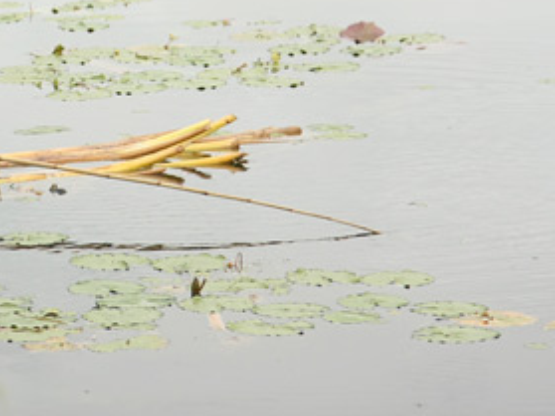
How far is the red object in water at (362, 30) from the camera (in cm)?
2451.6
